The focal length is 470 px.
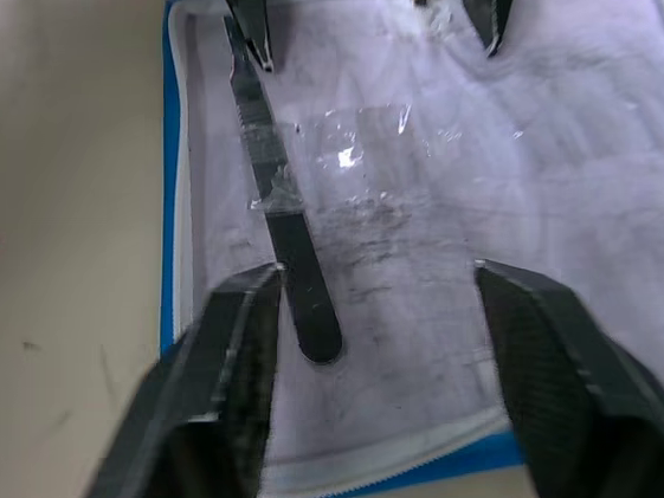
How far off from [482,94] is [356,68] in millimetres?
40

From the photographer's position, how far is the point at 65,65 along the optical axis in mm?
157

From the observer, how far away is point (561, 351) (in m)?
0.063

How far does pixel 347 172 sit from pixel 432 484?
3.21 inches

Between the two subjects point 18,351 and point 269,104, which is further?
point 269,104

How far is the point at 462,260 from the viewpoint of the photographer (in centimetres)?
12.0

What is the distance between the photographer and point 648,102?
0.140 meters

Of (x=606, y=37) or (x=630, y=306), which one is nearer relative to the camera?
(x=630, y=306)

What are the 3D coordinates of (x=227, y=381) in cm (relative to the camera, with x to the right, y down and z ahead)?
(-1.4, 1.7, 6.0)

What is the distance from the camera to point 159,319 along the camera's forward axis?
4.65 inches

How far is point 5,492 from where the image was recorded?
10.2 cm

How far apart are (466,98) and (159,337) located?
0.367ft

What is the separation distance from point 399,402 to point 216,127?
3.70 inches

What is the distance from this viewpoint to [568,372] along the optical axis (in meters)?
0.061

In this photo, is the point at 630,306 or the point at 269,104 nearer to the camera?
the point at 630,306

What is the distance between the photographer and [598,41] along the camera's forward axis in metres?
0.151

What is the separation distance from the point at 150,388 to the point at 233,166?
8.3 cm

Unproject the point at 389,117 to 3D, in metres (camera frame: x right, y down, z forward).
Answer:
(0.017, -0.040, 0.140)

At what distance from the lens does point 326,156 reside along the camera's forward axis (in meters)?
0.134

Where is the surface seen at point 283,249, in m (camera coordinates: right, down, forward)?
(-0.013, 0.000, 0.121)

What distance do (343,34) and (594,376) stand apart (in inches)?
5.27
